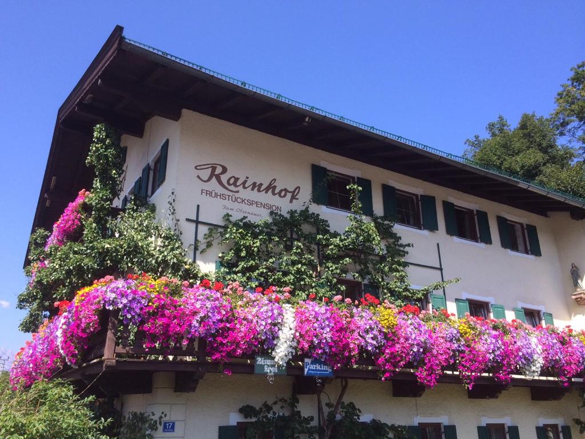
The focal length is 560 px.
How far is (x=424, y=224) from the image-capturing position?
41.2 ft

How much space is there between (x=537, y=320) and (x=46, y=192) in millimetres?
13086

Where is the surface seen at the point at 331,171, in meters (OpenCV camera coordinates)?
(0.82, -1.02, 11.78)

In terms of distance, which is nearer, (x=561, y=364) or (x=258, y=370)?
(x=258, y=370)

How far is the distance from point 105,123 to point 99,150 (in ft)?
2.29

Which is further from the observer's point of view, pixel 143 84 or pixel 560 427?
pixel 560 427

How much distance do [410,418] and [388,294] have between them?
2312mm

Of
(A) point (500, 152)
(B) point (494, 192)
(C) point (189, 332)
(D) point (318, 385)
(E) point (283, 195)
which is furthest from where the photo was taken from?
(A) point (500, 152)

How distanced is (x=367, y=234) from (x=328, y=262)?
1018mm

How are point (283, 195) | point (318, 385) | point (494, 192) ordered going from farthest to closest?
point (494, 192)
point (283, 195)
point (318, 385)

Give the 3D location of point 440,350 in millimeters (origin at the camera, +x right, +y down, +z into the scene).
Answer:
(2477, 2199, 9383)

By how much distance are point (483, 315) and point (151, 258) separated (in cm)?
788

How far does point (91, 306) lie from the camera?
23.4 feet

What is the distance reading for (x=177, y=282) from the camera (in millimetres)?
7625

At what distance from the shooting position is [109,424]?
28.1ft

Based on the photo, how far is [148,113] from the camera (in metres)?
11.6

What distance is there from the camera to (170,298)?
731 centimetres

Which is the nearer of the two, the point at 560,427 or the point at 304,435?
the point at 304,435

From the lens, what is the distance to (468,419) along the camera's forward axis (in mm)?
11047

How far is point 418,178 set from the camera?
1315 centimetres

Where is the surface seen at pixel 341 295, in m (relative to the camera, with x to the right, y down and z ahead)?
(0.94, 1.44, 10.66)

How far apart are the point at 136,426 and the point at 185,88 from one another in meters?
5.63

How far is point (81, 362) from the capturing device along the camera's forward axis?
25.3 feet
